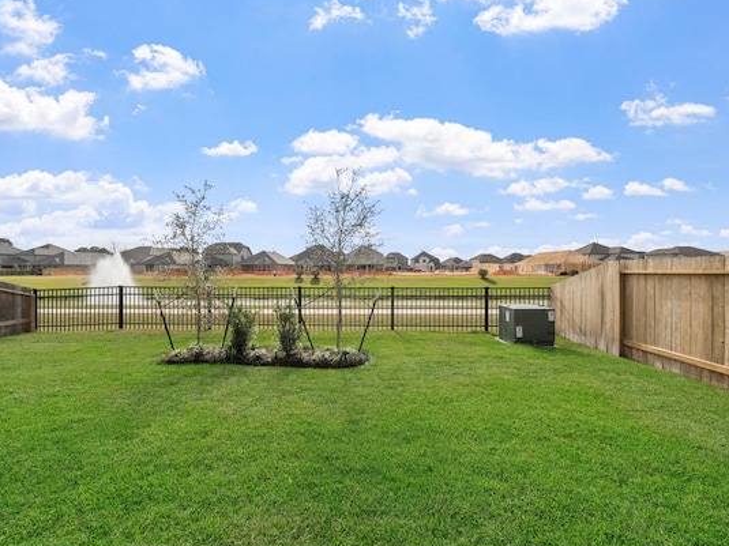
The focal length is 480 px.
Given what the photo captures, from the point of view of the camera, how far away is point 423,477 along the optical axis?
12.1 ft

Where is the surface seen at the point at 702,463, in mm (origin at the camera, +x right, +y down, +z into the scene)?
(2874, 1626, 4070)

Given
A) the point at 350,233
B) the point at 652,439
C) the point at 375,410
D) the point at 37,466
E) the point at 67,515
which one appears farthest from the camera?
the point at 350,233

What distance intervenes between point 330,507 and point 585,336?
916 cm

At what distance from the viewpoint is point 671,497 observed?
347 cm

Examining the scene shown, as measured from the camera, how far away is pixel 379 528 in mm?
3015

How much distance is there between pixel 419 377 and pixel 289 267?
72490mm

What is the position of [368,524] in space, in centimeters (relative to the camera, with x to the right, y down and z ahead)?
(3, 162, 306)

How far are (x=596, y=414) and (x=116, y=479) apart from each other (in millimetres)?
4818

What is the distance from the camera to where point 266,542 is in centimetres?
287

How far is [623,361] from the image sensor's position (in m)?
8.67

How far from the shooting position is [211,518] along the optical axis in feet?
10.3

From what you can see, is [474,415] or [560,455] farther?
[474,415]

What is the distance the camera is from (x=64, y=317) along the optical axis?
1500 cm

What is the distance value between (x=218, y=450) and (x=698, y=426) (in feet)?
16.1

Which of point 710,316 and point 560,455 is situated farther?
point 710,316

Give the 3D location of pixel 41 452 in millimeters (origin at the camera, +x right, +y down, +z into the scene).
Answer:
(-2869, 1601, 4192)

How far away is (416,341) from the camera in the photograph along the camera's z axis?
1090 cm

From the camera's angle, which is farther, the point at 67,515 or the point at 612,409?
the point at 612,409

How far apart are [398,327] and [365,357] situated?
5.32 metres

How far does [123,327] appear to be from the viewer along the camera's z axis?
43.6 feet

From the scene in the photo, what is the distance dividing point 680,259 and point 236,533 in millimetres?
7975

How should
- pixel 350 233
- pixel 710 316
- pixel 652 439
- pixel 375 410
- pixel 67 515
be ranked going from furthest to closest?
1. pixel 350 233
2. pixel 710 316
3. pixel 375 410
4. pixel 652 439
5. pixel 67 515
